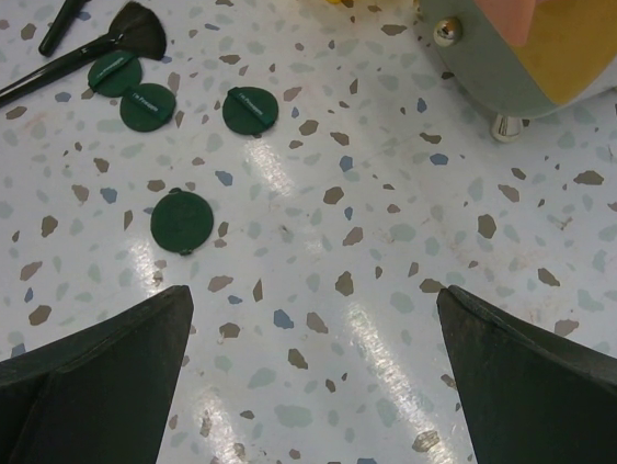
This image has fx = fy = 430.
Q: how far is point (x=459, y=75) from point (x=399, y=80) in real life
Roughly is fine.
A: 2 inches
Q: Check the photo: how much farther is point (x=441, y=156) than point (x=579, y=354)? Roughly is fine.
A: 12 inches
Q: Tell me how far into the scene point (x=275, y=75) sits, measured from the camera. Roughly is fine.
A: 16 inches
